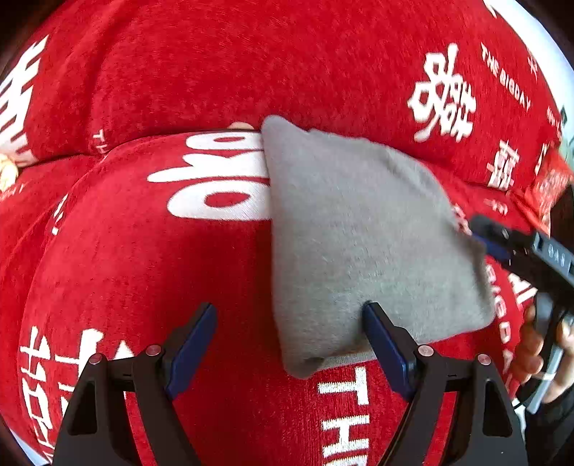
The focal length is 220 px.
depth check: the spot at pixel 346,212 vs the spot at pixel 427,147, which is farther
the spot at pixel 427,147
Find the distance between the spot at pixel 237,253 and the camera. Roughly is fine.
177 millimetres
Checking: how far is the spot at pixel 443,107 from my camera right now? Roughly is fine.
267 millimetres
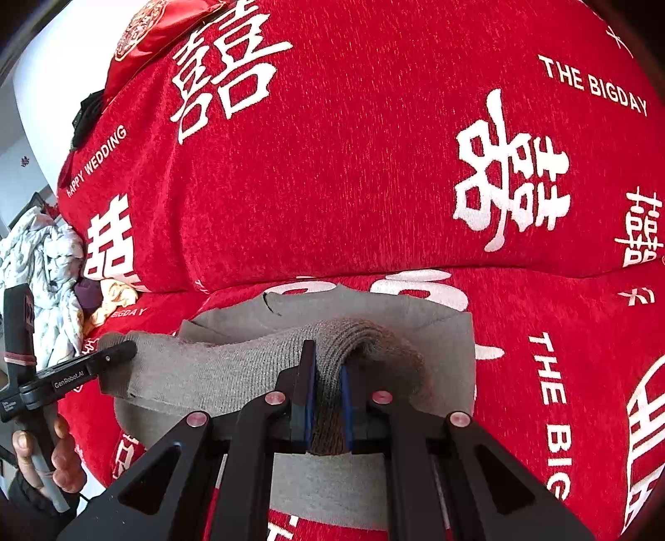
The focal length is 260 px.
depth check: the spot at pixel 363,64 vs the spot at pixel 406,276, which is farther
the spot at pixel 406,276
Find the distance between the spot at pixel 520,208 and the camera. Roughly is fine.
244 millimetres
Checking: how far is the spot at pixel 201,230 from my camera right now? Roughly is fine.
397 millimetres
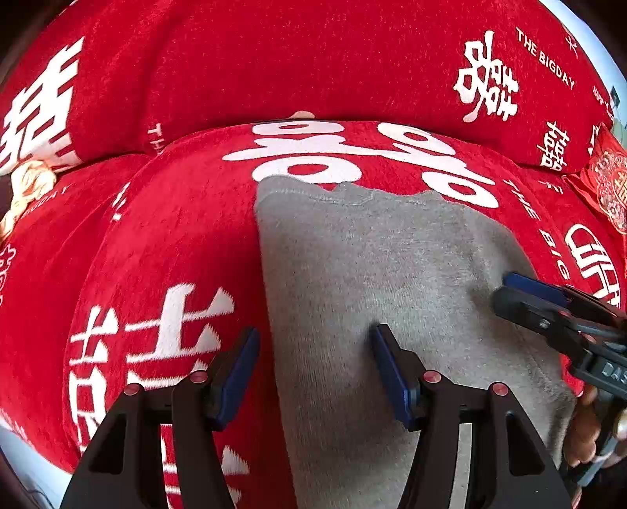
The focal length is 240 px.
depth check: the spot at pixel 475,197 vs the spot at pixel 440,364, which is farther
the spot at pixel 475,197
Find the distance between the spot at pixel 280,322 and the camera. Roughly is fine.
125 millimetres
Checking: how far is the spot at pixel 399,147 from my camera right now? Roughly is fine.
303 millimetres
